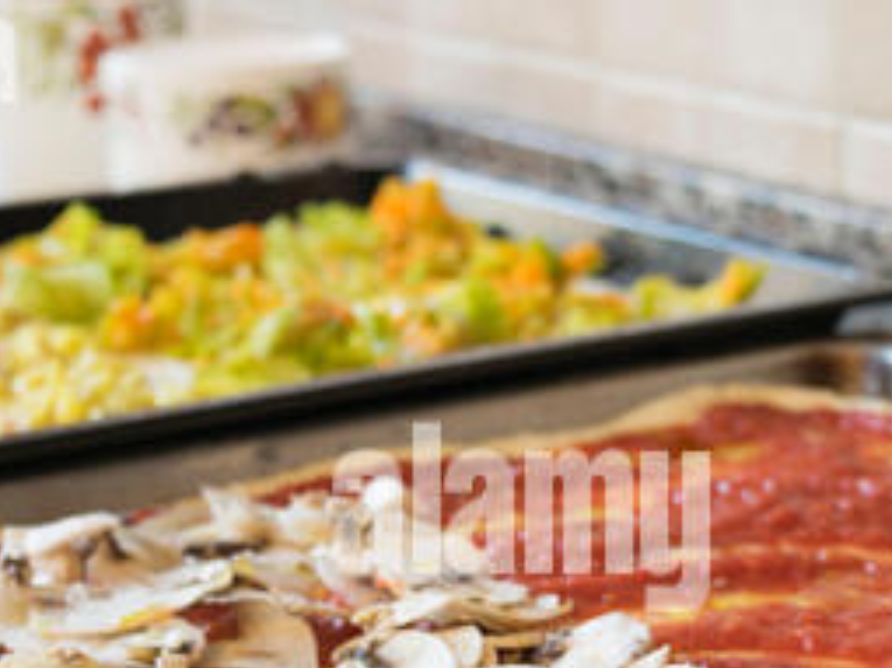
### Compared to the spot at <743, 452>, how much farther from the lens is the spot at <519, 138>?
0.34m

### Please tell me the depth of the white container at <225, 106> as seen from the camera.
1.41m

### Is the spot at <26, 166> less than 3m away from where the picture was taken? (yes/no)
yes

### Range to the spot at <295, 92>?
1.43m

